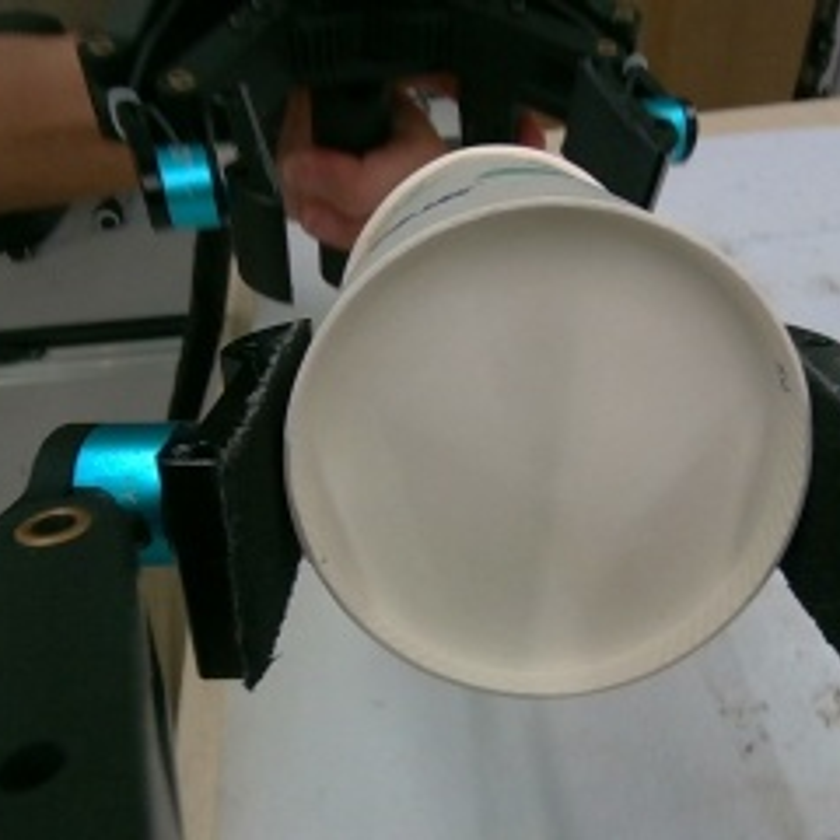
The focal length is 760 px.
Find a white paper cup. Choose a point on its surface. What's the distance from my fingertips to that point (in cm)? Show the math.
Where the fingertips would meet: at (525, 463), depth ≈ 11.2 cm
White paper cup: at (551, 421), depth ≈ 8.0 cm
Forward = object depth - fingertip depth = 8.0 - 11.2 = -3.2 cm
Right of the fingertips ≈ 0.0 cm
Down from the fingertips ≈ -0.6 cm
Total distance = sqrt(forward^2 + right^2 + down^2) = sqrt((-3.2)^2 + 0.0^2 + (-0.6)^2) = 3.3 cm
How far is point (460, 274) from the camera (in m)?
0.076
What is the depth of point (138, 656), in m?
0.054
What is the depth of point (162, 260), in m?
1.632
